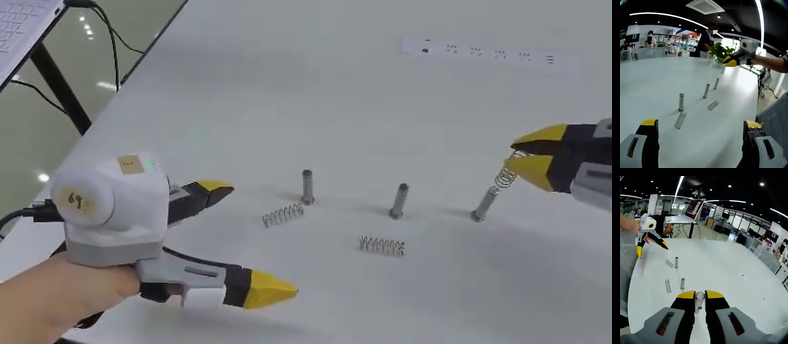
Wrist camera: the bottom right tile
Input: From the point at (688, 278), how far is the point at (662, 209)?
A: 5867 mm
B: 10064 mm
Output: A
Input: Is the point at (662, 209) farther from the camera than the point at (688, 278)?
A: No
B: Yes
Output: B
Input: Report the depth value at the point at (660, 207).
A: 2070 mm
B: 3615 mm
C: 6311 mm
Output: B
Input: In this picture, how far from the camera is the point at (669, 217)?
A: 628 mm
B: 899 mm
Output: A
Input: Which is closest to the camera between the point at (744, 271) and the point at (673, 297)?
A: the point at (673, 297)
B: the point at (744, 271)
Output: A
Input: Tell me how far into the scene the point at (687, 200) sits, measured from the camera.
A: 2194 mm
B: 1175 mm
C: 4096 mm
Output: C
